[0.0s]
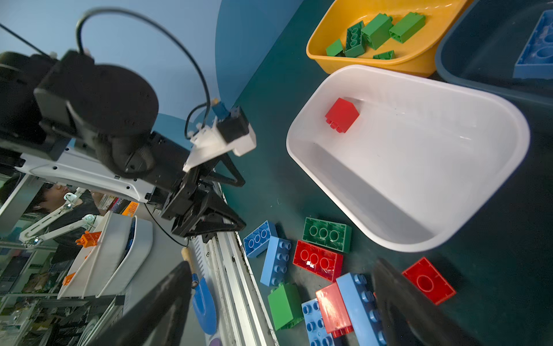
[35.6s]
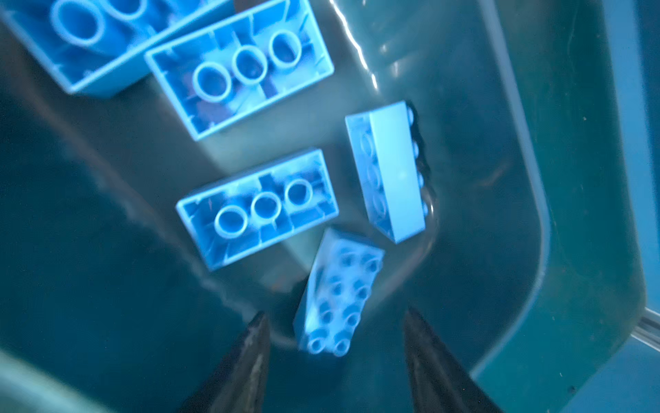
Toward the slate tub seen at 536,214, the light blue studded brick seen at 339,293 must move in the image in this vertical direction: up.
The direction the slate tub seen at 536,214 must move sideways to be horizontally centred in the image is left.
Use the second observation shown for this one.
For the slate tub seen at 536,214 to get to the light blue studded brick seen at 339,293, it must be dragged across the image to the left.
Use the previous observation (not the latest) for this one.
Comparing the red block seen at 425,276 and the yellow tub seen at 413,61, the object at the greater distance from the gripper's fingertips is the yellow tub.
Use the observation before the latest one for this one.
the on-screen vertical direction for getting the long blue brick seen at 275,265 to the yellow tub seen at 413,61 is up
